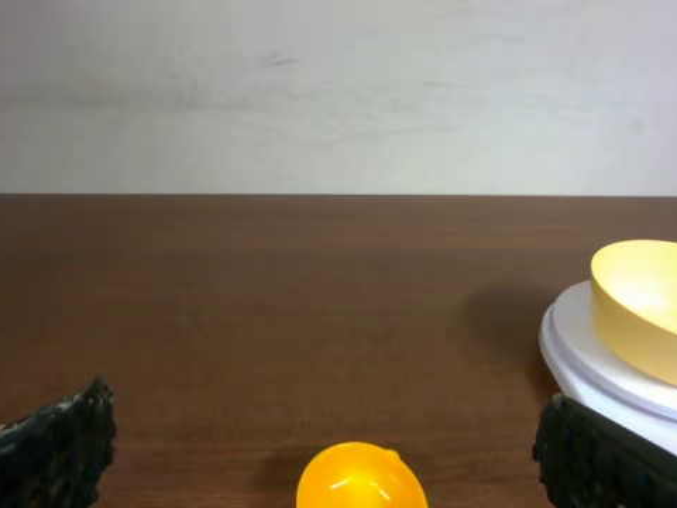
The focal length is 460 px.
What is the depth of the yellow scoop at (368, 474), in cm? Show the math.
Actual span: about 5.7 cm
Edges: (302, 474), (413, 474)
Span in the image = 413 - 302 = 111 px
Depth = focal length * actual span / span in the image = 460 * 5.7 / 111 = 23.6 cm
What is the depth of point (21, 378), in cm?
32.9
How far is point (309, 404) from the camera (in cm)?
31.2
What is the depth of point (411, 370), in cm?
34.2
